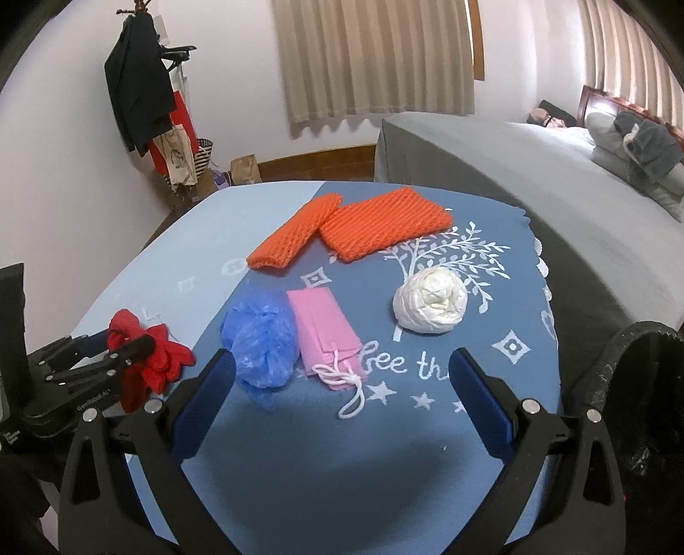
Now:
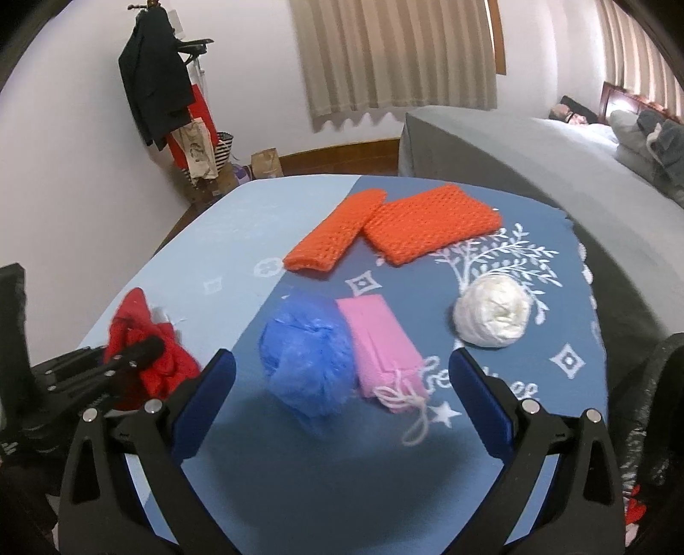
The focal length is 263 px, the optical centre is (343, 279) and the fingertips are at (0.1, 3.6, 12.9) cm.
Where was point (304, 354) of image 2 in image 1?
[253, 335]
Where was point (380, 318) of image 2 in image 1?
[324, 307]
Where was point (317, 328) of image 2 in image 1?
[265, 313]
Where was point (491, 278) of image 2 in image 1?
[429, 270]
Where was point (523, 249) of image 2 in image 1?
[473, 245]
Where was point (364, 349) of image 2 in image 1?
[307, 333]
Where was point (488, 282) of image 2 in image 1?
[424, 273]
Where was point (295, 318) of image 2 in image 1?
[248, 306]
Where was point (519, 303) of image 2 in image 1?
[453, 291]
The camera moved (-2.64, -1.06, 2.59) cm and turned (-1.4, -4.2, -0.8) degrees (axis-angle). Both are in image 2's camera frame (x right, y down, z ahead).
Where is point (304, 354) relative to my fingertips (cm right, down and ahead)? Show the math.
Match in image 1: (253, 335)
Lens distortion: too large to triangulate
Estimated depth ≈ 14.3 cm
Right of the camera = (x - centre x) * depth / focal length = (304 - 343) * 14.3 / 263 = -2.1 cm
Down from the camera = (y - centre y) * depth / focal length = (354 - 279) * 14.3 / 263 = 4.1 cm
Offset = (right, down, depth) - fingertips = (-2.1, 4.1, 14.3) - (0.1, 3.6, 12.9) = (-2.2, 0.5, 1.4) cm
Would closing now pinch that exact spot? maybe
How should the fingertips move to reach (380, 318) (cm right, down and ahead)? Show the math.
Match in image 1: (324, 307)
Lens distortion: small
Without the rotation = (324, 307) rotated by (1.4, 4.2, 0.8) degrees = (343, 300)
Parallax in x = 343 - 380 = -37 px
Pixels from centre = 343 - 343 = 0 px
Depth = (focal length * move right - pixels from centre * move ahead) / parallax = (263 * (-2.64) - 0 * 2.59) / (-37) = (-694.32 - 0) / (-37) = -694.32 / (-37) = 18.8 cm
Right of the camera = (x - centre x) * depth / focal length = (380 - 343) * 18.8 / 263 = 2.6 cm
Down from the camera = (y - centre y) * depth / focal length = (318 - 279) * 18.8 / 263 = 2.8 cm
Offset = (right, down, depth) - fingertips = (2.6, 2.8, 18.8) - (0.1, 3.6, 12.9) = (2.5, -0.8, 5.9) cm
Would closing now pinch that exact spot? no
